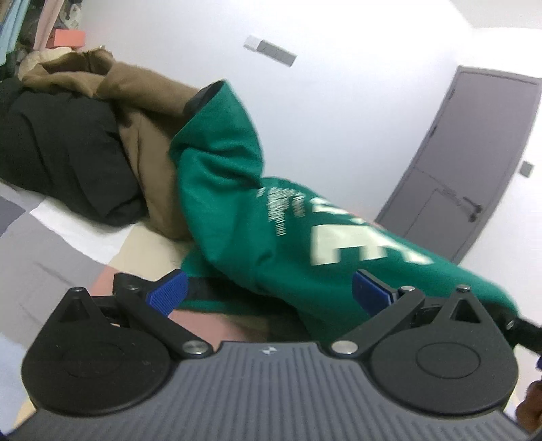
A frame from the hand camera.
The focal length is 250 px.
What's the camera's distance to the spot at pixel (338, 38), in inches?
55.2 in
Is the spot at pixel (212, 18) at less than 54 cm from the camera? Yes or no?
No
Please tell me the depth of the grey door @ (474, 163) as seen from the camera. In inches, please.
52.8 in
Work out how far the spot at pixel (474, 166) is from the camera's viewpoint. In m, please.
1.333 m
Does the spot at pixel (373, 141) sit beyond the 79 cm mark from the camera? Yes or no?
Yes
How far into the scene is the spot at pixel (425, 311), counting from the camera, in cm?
8.5 cm
